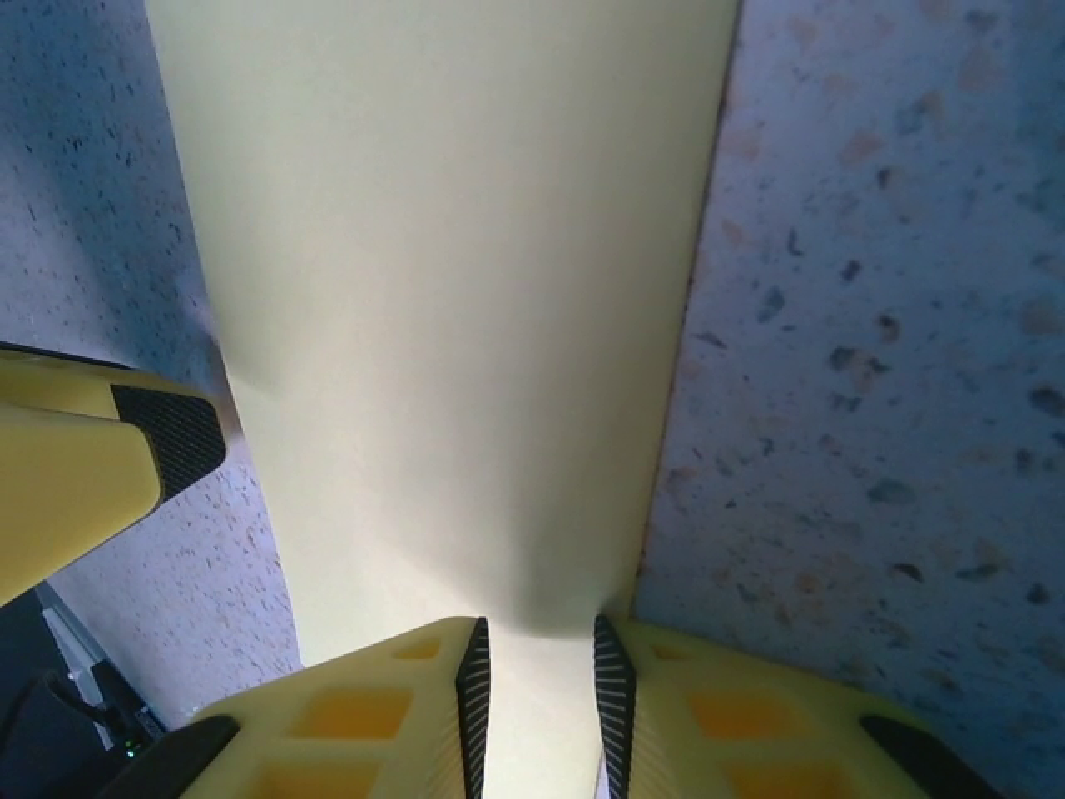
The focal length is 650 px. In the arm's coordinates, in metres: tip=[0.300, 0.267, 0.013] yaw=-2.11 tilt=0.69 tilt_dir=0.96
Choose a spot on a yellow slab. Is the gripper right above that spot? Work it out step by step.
Yellow slab: pixel (445, 195)
Where the gripper would land: (569, 625)
Error right in the picture ≈ -0.018 m
Error up in the picture ≈ 0.060 m
Picture right, in the arm's axes = (cos(yaw), sin(yaw)) = (cos(-2.11), sin(-2.11)) = (-0.513, -0.858)
Picture up, in the arm's axes = (-sin(yaw), cos(yaw)) = (0.858, -0.513)
Move = error right × picture right + error up × picture up = -0.018 × (-0.513, -0.858) + 0.060 × (0.858, -0.513) = (0.061, -0.015) m
Target = tip + move = (0.300, 0.267) + (0.061, -0.015) = (0.361, 0.252) m
Distance to move = √(0.061² + (-0.015)²) = 0.063 m
Lined up (within 0.02 m)? 0.063 ≥ 0.02, so no
